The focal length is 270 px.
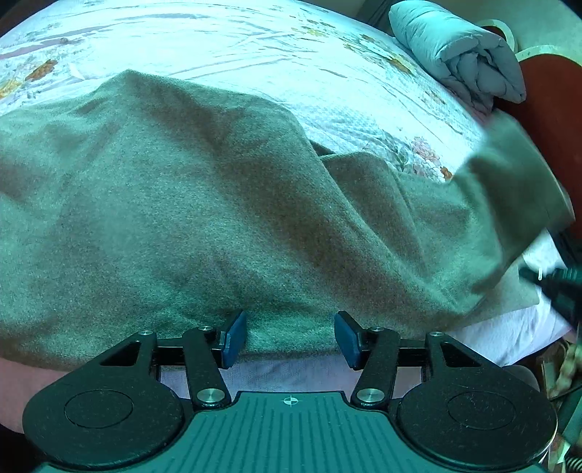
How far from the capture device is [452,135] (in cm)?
46.9

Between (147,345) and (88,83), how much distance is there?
332 millimetres

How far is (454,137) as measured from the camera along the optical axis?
47.2 centimetres

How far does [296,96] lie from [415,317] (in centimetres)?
28.7

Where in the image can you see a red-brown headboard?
[553,109]

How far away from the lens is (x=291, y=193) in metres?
0.182

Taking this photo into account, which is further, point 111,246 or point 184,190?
point 184,190

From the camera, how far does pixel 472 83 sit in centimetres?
72.3

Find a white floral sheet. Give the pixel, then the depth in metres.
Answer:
[255,55], 0.338 metres

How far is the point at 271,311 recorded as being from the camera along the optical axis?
0.533ft

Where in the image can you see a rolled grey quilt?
[462, 55]

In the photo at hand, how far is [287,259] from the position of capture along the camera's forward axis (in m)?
0.176

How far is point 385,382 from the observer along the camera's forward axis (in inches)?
2.57

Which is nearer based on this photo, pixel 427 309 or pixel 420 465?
pixel 420 465

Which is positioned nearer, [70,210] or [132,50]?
[70,210]

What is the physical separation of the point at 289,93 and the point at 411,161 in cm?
18.3

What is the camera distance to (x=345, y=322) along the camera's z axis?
12.2cm

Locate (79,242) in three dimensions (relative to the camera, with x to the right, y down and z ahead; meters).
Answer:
(-0.125, -0.005, 0.126)

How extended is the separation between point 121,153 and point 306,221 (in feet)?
0.477

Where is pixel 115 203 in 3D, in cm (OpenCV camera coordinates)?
(-11.2, -3.0, 14.6)
